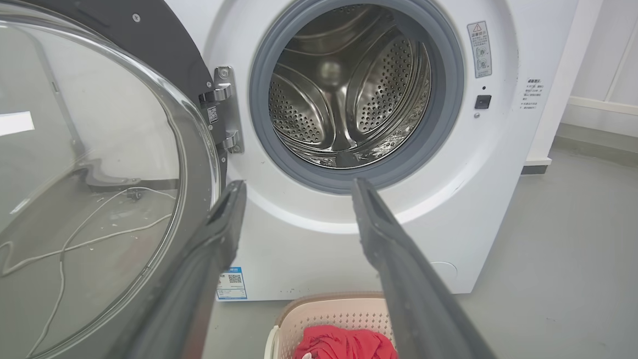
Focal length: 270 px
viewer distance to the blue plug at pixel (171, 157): Not found.
can see the door: 1.
